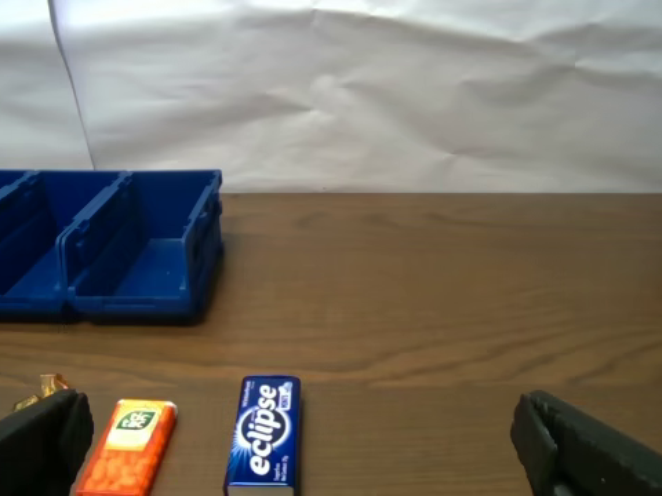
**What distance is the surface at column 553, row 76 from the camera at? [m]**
Around 0.556 m.

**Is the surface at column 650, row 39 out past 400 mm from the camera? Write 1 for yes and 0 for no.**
1

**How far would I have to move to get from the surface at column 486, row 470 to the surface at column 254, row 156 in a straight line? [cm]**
Just about 44.8 cm.

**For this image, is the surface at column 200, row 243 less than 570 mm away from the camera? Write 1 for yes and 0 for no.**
1

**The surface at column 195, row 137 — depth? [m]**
0.569 m.

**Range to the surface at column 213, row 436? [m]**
Around 0.283 m.

